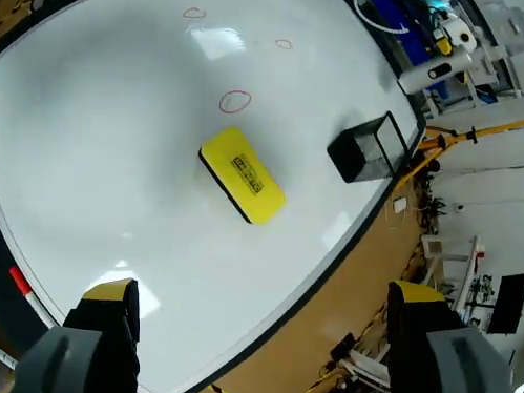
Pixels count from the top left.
How broad is the yellow rectangular block eraser @ (229, 157) in mm? Answer: about 52 mm
What's the biggest dimension of the yellow rectangular block eraser @ (229, 157) in mm? Answer: about 108 mm
At what distance from the camera does the yellow rectangular block eraser @ (229, 157) appear in mm? Answer: about 233 mm
